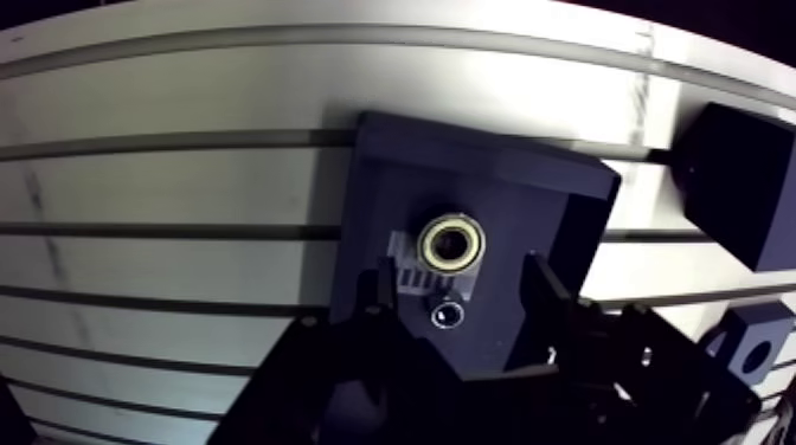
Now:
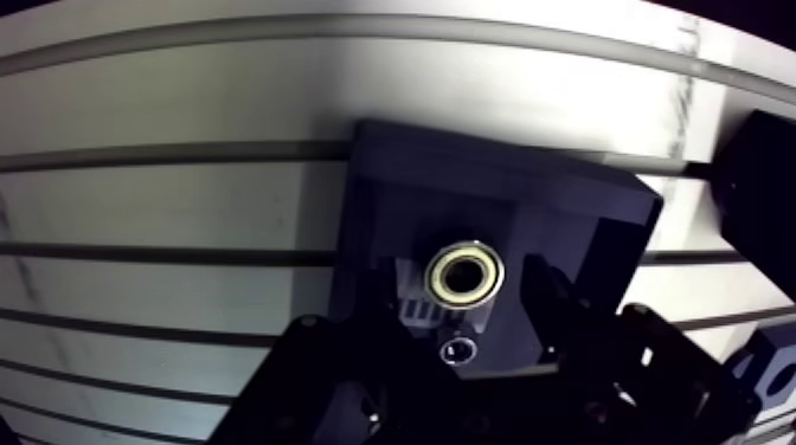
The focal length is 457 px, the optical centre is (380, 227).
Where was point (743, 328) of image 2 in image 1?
[715, 307]
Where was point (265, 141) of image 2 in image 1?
[282, 130]
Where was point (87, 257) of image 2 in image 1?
[114, 235]
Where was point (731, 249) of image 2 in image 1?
[697, 229]
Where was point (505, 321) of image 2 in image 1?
[490, 290]
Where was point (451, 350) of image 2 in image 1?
[442, 315]
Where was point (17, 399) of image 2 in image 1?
[32, 380]
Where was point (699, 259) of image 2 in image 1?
[668, 239]
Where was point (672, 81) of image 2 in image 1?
[630, 78]
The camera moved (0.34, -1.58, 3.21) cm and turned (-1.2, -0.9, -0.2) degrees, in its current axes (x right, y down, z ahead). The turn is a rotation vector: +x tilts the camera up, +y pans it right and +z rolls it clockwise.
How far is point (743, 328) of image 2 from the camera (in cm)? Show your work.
Match in image 1: (715, 307)
Lens distortion: too large to triangulate
Depth by eye ≈ 23.7 cm
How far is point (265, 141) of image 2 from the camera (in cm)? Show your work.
Match in image 1: (282, 130)
Lens distortion: small
Corrected for the turn = (282, 130) rotated by (1.2, 0.9, 0.2) degrees = (289, 120)
Parallax in x = 289 - 265 = 24 px
Pixels from centre = 289 - 380 = -91 px
Depth = (focal length × move right - pixels from centre × move ahead) / parallax = (457 × 0.34 - (-91) × 3.21) / 24 = (155.38 - (-292.11)) / 24 = 447.49 / 24 = 18.6 cm
